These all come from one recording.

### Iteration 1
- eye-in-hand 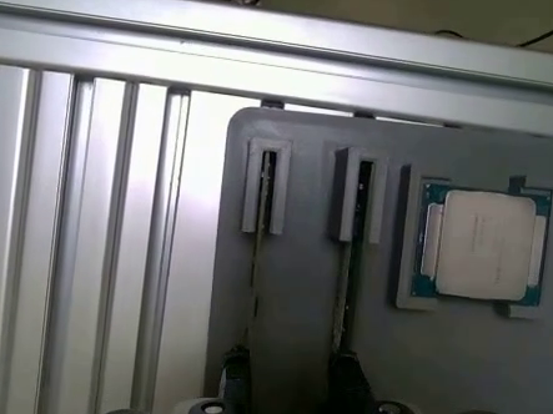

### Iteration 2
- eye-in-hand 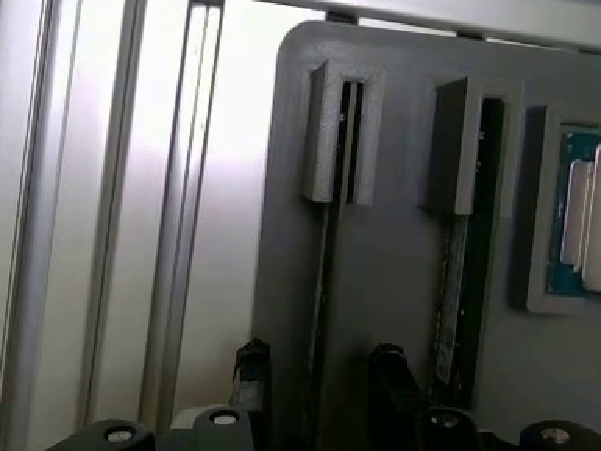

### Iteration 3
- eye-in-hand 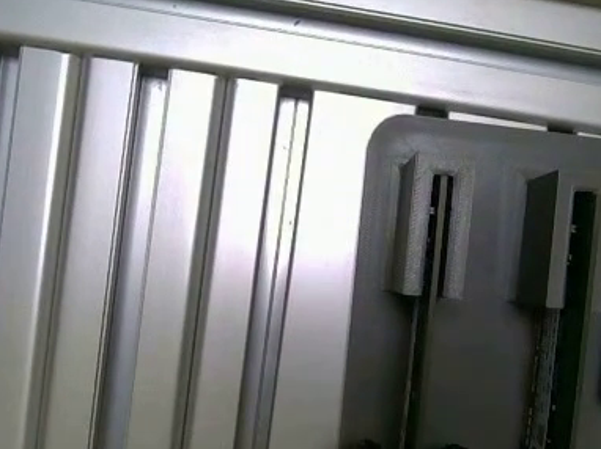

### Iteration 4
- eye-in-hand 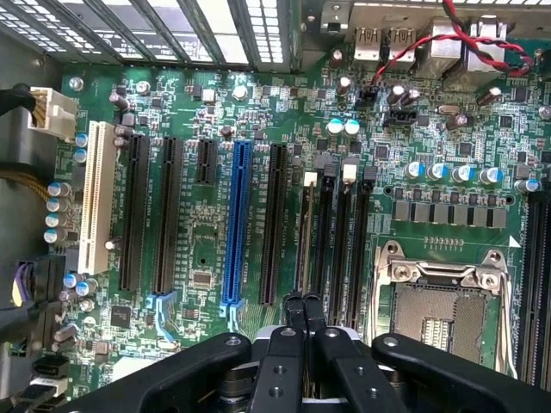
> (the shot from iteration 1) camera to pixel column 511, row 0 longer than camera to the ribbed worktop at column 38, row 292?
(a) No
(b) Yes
b
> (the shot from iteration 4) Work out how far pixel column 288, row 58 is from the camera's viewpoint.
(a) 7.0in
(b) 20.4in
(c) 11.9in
a
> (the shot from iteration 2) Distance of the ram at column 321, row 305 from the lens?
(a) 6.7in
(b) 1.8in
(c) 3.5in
a
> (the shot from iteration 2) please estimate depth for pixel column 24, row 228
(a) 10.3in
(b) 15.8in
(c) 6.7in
c
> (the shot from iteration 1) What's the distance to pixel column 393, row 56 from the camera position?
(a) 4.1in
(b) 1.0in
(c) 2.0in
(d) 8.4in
d
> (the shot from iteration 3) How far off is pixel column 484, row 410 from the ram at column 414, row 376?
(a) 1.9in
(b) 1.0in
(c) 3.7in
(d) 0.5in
b
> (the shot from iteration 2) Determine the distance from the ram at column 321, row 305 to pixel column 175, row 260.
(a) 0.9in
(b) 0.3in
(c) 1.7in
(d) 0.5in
c
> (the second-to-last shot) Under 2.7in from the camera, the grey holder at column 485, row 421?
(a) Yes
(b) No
b
